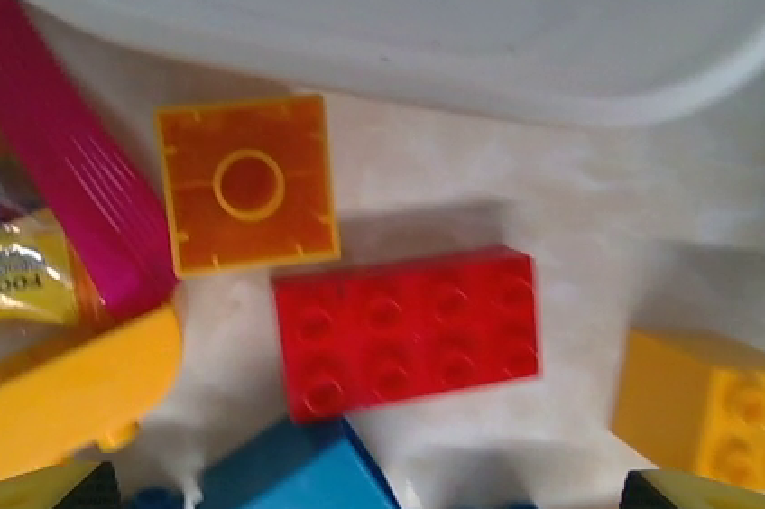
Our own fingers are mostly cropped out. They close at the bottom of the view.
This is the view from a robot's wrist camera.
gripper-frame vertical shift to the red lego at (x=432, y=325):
Down: 0.8 inches
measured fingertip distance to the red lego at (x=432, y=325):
3.1 inches
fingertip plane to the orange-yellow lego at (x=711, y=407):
2.6 inches
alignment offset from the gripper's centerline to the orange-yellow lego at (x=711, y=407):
Right: 3.2 inches / down: 1.5 inches
